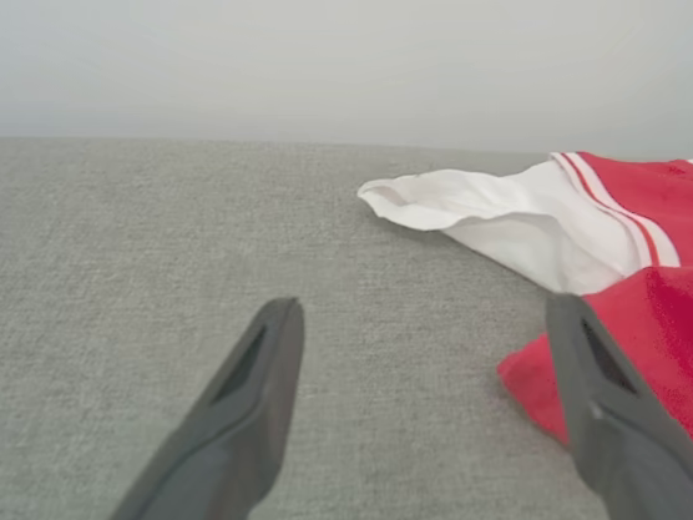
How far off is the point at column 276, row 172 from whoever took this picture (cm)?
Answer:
32.1 cm
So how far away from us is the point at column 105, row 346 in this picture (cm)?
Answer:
22.6 cm
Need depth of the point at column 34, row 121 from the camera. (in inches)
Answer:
19.5 in
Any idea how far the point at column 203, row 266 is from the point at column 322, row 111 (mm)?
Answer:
273 mm
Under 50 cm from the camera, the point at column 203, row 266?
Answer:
yes
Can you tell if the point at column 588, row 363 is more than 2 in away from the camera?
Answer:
yes
